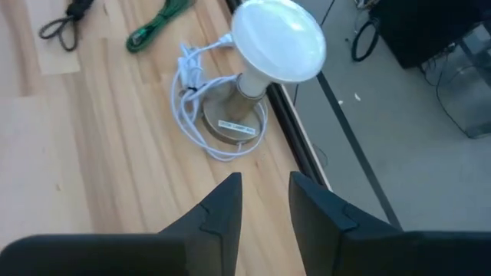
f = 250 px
Is the small label near (235, 127) inside 17 cm of the manipulator's finger tips? (Y/N) -> N.
